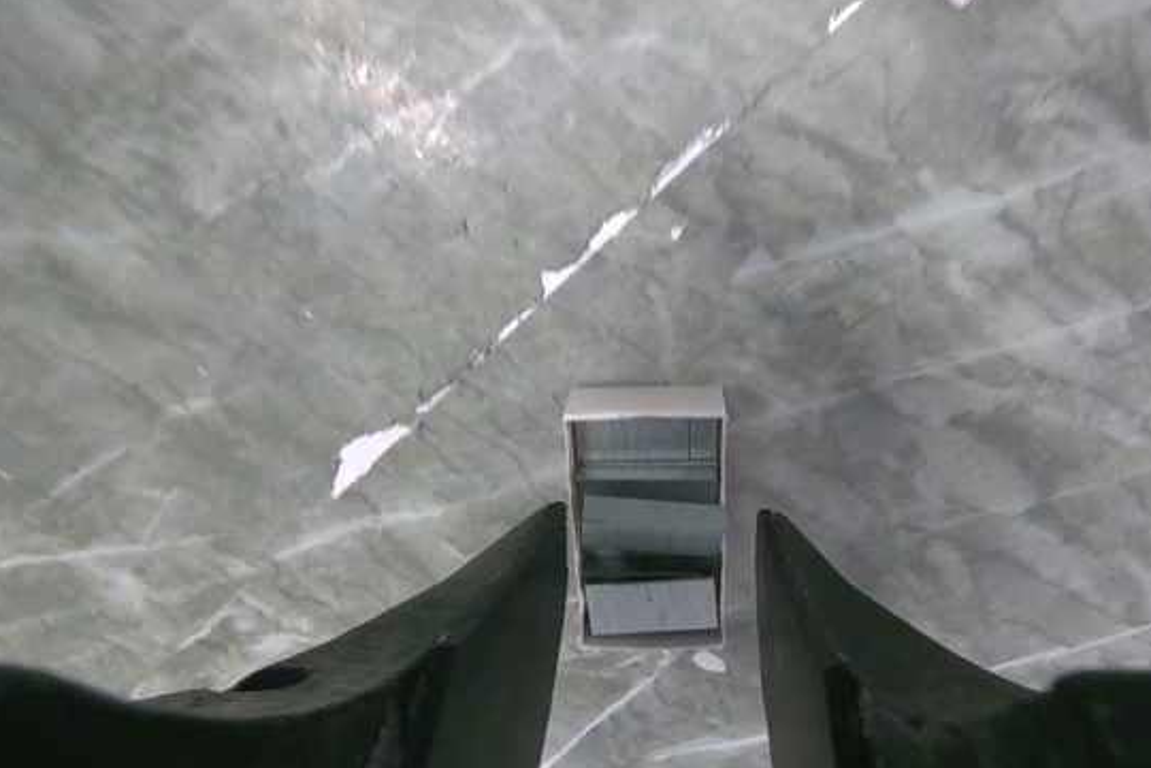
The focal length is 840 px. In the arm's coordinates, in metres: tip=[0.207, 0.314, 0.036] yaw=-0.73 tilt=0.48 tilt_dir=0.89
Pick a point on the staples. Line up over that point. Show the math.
Staples: pixel (644, 451)
Going straight down, the gripper lands at: (660, 503)
Offset right in the picture ≈ -0.004 m
Offset up in the picture ≈ 0.010 m
Picture right, in the arm's axes = (cos(yaw), sin(yaw)) = (cos(-0.73), sin(-0.73)) = (0.745, -0.667)
Picture up, in the arm's axes = (-sin(yaw), cos(yaw)) = (0.667, 0.745)
Move = offset right × picture right + offset up × picture up = -0.004 × (0.745, -0.667) + 0.010 × (0.667, 0.745) = (0.004, 0.010) m
Goal = tip + move = (0.207, 0.314) + (0.004, 0.010) = (0.211, 0.324) m
Length of the move = √(0.004² + 0.010²) = 0.011 m
Already lined up (within 0.02 m)? 0.011 < 0.02, so yes
